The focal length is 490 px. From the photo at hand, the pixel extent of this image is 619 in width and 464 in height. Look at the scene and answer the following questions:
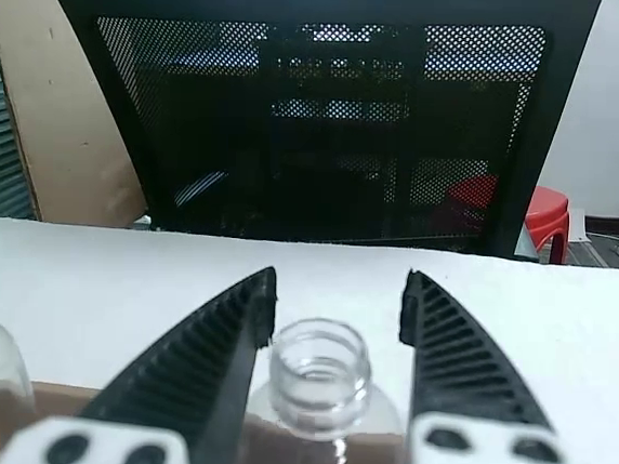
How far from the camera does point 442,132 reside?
1.839 feet

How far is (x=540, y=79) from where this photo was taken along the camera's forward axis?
1.630ft

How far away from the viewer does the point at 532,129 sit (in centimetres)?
53.7

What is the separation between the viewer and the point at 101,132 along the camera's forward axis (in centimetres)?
161.3

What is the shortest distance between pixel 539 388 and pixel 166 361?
0.241 metres

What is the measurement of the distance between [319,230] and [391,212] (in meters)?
0.101

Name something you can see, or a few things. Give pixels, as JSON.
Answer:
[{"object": "black mesh chair", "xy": [330, 103]}]

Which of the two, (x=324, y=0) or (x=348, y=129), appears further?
(x=348, y=129)

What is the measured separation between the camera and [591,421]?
0.825ft

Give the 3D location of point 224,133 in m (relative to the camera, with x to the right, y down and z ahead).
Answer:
(-0.108, -0.125, 0.618)

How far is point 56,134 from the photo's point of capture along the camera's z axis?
1414mm

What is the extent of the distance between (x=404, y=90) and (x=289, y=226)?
9.72 inches

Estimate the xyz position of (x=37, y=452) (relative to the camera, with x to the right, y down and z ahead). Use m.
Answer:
(-0.039, 0.032, 0.071)

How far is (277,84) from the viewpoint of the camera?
1.859ft

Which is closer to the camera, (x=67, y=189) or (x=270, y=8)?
(x=270, y=8)

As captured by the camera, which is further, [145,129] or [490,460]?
[145,129]

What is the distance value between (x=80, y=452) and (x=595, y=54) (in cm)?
216.4

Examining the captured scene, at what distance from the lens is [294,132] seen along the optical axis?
602mm
